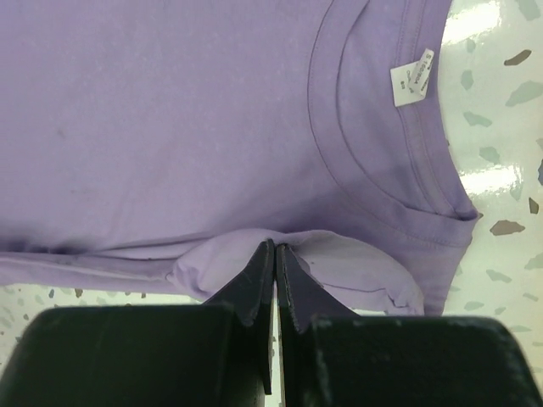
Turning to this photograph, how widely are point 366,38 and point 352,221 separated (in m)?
0.131

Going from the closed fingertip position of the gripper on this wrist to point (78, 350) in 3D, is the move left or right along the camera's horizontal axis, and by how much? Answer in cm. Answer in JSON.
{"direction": "left", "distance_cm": 1.7}

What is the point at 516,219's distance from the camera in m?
0.232

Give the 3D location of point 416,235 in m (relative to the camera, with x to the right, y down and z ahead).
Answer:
(0.106, 0.020, 0.255)

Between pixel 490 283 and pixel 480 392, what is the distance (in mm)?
269

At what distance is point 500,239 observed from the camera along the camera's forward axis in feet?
0.785

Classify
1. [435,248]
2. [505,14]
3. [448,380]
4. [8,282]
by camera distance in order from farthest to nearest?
1. [8,282]
2. [435,248]
3. [505,14]
4. [448,380]

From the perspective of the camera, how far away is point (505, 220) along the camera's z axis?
0.234 meters

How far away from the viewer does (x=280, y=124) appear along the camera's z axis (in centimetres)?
25.3

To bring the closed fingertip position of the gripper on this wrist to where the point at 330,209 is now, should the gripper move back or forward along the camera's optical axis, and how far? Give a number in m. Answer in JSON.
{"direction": "forward", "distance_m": 0.117}

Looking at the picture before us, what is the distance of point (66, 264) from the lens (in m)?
0.354

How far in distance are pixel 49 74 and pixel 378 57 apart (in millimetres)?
281

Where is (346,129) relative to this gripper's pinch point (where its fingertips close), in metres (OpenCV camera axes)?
(0.051, -0.076, 0.093)

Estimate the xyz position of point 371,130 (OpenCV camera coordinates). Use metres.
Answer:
(0.066, -0.056, 0.238)

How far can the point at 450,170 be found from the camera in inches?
9.13

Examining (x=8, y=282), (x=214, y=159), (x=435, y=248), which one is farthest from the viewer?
(x=8, y=282)

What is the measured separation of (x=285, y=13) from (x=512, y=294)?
26.5cm

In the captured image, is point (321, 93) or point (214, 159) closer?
point (321, 93)

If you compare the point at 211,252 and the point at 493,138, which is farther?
the point at 211,252

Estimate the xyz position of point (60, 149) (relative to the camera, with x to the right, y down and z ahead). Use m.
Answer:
(-0.210, -0.057, 0.319)

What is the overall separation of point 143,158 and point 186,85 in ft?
0.258

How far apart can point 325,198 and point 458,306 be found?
0.453ft

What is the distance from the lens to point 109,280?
35.1cm

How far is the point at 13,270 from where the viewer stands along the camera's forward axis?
0.374m

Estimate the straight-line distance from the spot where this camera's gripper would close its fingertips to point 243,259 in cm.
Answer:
13.4

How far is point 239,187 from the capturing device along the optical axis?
0.282 metres

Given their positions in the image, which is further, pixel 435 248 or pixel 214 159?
pixel 214 159
